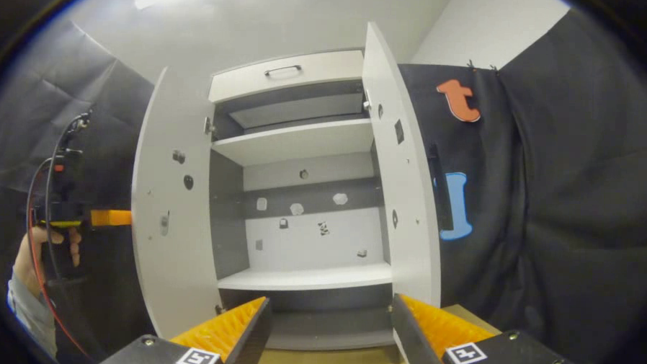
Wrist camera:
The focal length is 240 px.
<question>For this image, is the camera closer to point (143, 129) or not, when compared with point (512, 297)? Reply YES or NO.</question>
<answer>YES.</answer>
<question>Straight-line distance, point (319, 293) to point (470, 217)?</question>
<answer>70.4 centimetres.</answer>
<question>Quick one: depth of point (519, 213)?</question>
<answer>66.7 centimetres.</answer>
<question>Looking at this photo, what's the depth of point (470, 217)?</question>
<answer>75.8 centimetres.</answer>
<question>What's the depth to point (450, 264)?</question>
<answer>76.3 centimetres.</answer>
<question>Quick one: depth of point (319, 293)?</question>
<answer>84.9 centimetres.</answer>
